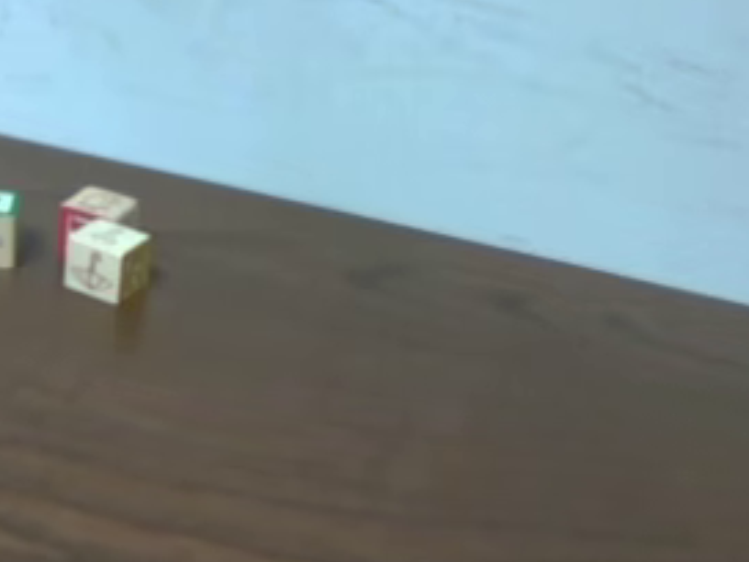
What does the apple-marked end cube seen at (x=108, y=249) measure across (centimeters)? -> around 4.1 cm
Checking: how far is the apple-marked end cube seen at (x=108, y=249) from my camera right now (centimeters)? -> around 44.3 cm
